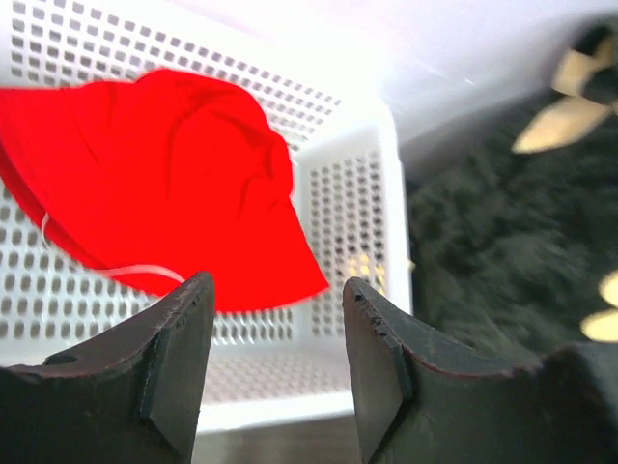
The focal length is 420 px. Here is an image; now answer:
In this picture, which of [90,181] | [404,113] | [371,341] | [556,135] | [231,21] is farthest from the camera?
[404,113]

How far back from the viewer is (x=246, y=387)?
0.911ft

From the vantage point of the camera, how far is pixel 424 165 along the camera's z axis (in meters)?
0.51

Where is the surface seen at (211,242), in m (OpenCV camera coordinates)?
(-0.080, 0.008, 0.338)

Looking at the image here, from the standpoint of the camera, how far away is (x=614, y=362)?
1.40 inches

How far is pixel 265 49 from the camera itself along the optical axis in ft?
1.04

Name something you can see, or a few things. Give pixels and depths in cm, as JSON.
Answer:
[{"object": "red hat", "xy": [154, 173], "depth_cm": 31.2}]

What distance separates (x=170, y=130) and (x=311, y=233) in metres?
0.17

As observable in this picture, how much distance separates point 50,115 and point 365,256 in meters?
0.27

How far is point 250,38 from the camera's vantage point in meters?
0.31

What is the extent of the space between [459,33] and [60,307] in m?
0.36

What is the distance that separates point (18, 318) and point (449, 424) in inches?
12.13

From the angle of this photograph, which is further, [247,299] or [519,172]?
[519,172]

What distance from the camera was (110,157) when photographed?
0.966 ft

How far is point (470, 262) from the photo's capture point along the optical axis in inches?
15.77

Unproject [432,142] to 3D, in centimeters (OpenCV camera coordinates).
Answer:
(13.4, -9.8, 46.8)

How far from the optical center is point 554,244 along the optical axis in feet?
1.17

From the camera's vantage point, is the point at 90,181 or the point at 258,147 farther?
the point at 258,147
